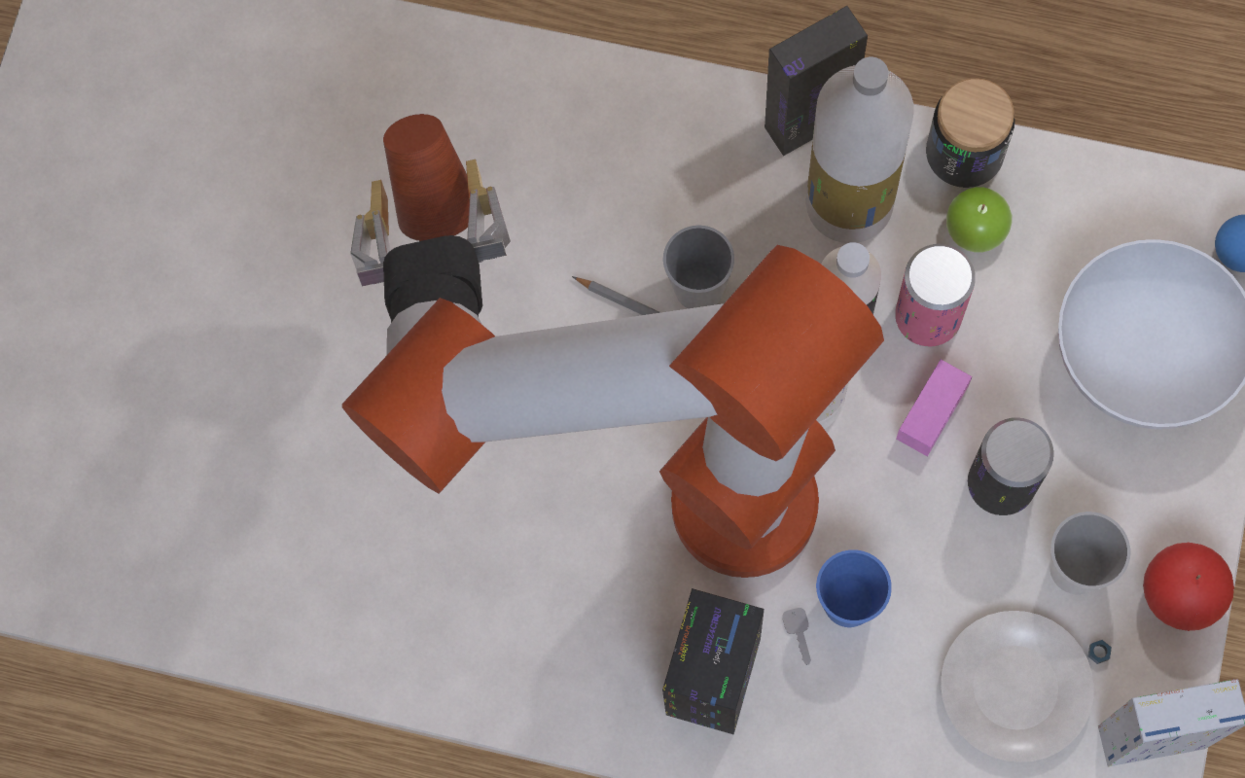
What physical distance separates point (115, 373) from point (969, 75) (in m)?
1.466

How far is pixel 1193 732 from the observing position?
1.884 m

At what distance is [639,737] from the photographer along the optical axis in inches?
81.84

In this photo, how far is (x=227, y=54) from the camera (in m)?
2.295

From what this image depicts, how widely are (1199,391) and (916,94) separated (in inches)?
44.43

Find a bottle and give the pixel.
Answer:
(858, 151)

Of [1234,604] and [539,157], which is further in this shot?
[1234,604]

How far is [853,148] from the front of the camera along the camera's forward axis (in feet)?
6.510

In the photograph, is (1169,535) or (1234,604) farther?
(1234,604)

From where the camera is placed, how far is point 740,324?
5.157 ft

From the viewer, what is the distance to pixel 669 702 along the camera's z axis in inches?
78.51

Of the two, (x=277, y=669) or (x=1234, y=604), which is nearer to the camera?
(x=277, y=669)

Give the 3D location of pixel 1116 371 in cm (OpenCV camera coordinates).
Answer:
(48.2, -1.7, 215.7)

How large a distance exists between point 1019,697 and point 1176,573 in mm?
187

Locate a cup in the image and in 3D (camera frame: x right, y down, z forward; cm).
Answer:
(698, 265), at (7.6, -12.4, 219.9)

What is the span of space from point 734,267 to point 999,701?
49.8 cm

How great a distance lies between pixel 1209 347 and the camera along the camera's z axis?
2.148 metres

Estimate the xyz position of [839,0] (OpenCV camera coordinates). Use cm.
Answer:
(31.7, -56.6, 321.7)

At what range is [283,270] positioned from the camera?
2.225 meters
